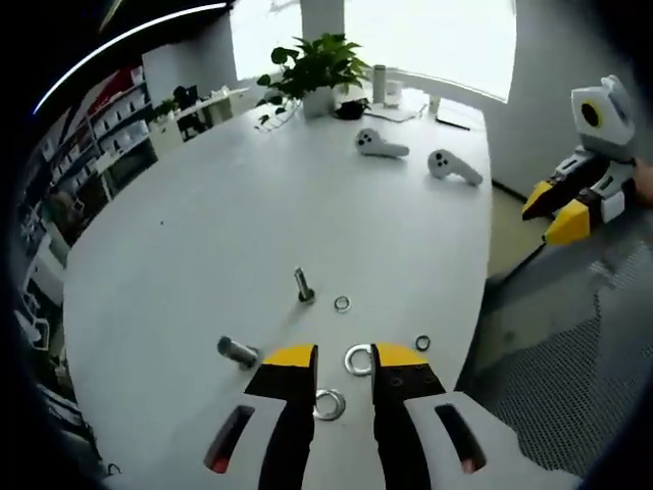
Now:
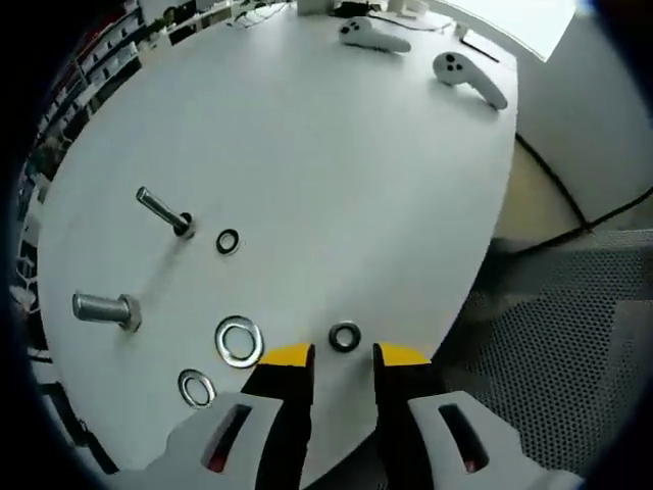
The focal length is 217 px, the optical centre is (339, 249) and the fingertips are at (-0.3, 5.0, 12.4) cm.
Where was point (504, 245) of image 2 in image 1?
[495, 278]
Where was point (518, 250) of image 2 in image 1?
[506, 276]
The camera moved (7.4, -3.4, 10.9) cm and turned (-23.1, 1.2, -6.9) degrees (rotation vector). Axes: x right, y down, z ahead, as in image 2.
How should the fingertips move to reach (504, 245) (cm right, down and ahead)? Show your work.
Match in image 1: (495, 278)
Lens distortion: too large to triangulate
Depth by eye ≈ 15.2 cm
Right of the camera ≈ 14.6 cm
Down from the camera ≈ -0.3 cm
From the fingertips = (right, down, depth) - fingertips = (14.6, -0.3, 15.2) - (-0.3, 5.0, 12.4) = (14.9, -5.3, 2.8) cm
Would the fingertips close on that exact spot? no
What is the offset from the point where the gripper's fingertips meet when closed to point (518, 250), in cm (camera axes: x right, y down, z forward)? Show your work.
Match in image 1: (506, 276)
Lens distortion: too large to triangulate
Depth by eye ≈ 13.4 cm
Right of the camera ≈ 14.8 cm
Down from the camera ≈ 0.1 cm
From the fingertips = (right, down, depth) - fingertips = (14.8, 0.1, 13.4) - (-0.3, 5.0, 12.4) = (15.1, -4.9, 1.0) cm
Would the fingertips close on that exact spot? no
